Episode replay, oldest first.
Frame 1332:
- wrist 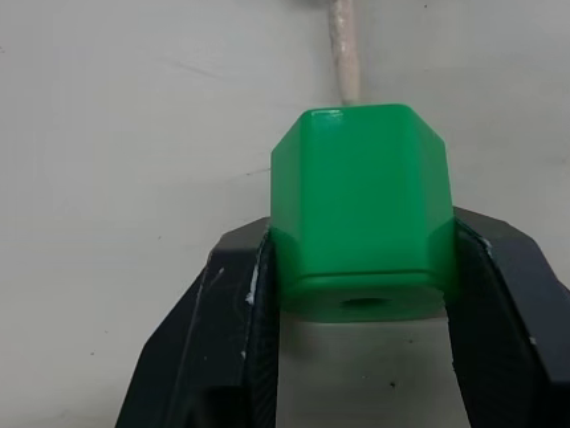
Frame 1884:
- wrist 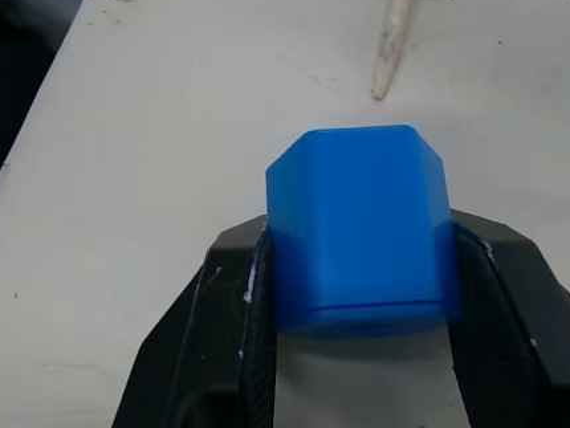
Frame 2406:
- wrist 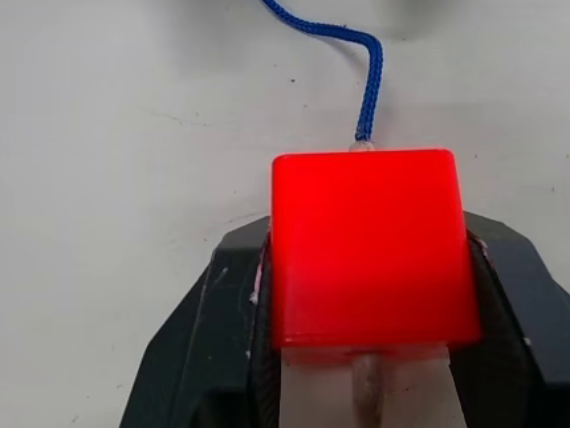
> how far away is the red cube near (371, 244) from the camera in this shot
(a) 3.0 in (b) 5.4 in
a
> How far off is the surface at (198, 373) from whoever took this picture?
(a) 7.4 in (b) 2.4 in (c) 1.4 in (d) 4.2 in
b
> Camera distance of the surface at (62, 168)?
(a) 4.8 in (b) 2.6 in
a
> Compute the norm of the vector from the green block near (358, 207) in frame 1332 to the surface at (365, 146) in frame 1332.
0.4 in
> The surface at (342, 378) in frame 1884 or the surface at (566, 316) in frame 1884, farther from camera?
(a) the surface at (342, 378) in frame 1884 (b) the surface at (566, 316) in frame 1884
a
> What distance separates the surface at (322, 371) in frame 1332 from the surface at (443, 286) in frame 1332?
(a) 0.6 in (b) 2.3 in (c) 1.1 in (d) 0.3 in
c
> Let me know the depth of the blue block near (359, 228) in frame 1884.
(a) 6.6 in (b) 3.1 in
b
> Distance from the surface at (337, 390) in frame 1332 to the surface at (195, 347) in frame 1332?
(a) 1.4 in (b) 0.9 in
a
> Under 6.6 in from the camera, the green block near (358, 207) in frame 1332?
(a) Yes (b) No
a
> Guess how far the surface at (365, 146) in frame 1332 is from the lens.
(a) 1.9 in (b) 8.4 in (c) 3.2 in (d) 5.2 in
c
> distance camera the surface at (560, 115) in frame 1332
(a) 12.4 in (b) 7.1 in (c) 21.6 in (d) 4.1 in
d
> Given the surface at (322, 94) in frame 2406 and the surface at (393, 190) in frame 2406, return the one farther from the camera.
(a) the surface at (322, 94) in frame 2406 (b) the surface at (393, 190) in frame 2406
a
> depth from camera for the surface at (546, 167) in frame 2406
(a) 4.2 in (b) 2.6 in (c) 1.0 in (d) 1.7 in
a
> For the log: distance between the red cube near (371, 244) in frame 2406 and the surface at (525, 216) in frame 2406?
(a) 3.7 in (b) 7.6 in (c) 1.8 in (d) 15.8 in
c
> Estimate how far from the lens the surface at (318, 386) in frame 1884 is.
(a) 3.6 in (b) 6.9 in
a
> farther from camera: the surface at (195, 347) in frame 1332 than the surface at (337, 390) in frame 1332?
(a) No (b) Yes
a
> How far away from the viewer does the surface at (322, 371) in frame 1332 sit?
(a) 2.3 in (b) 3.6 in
b
